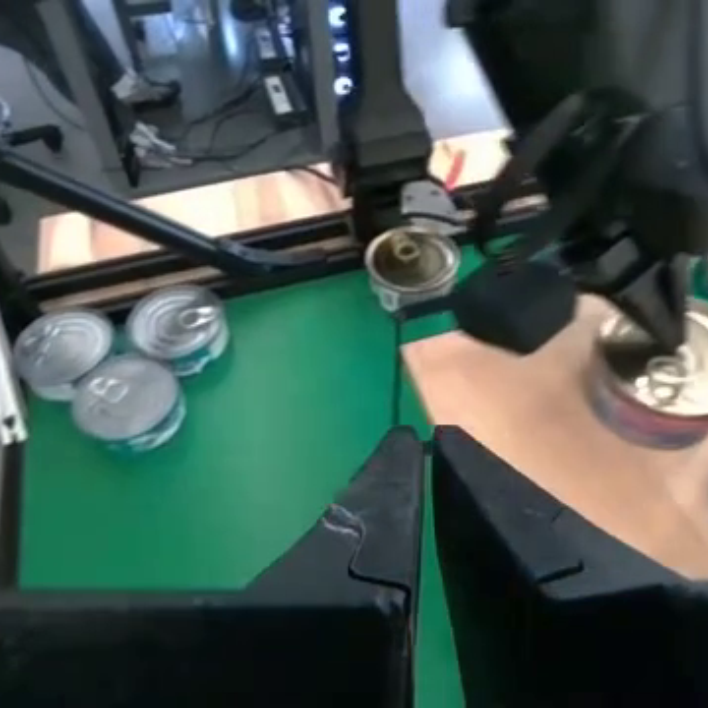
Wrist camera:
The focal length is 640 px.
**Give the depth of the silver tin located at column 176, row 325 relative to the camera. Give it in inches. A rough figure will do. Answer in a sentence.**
From the viewpoint of this photo, the silver tin located at column 176, row 325 is 23 in away.

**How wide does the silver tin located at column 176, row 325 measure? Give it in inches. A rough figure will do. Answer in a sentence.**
The estimated width of the silver tin located at column 176, row 325 is 4 in.

